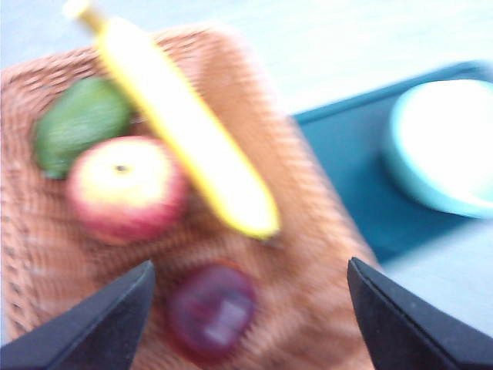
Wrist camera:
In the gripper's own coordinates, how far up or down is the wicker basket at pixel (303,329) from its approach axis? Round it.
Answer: down: 11 centimeters
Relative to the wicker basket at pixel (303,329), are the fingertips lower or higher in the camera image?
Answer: higher
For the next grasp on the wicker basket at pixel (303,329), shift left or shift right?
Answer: right
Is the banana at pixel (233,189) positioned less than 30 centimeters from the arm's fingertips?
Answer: yes
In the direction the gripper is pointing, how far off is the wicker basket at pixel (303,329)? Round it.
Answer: 9 centimeters
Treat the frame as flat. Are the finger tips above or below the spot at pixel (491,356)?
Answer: above
